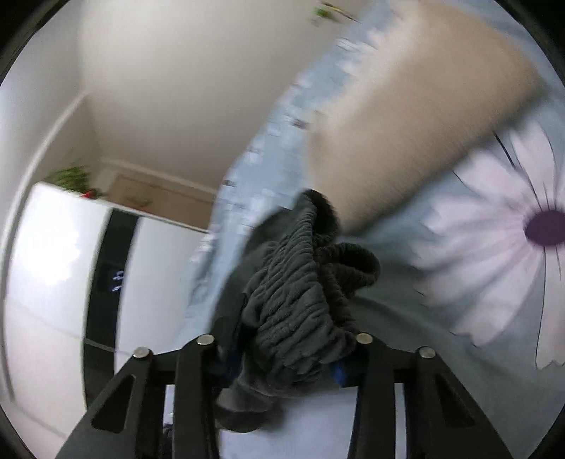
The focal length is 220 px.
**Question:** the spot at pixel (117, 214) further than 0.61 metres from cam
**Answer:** Yes.

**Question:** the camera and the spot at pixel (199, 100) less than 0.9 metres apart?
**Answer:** No.

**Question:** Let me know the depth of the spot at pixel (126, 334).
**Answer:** 1.09 metres.

